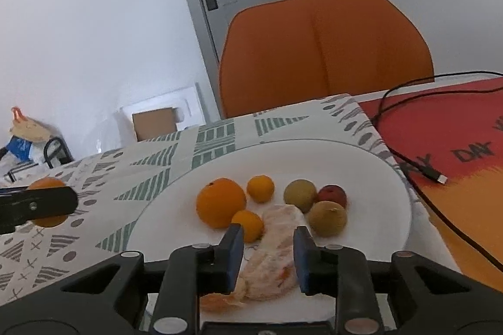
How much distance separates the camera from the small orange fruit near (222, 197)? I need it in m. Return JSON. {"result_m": 0.258}
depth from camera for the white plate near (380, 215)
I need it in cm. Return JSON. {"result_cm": 21.0}
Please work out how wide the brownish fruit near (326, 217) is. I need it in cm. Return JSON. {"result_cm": 2.8}
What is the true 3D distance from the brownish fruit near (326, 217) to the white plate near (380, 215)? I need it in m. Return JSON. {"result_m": 0.037}
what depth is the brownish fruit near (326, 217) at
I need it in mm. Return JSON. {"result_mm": 222}
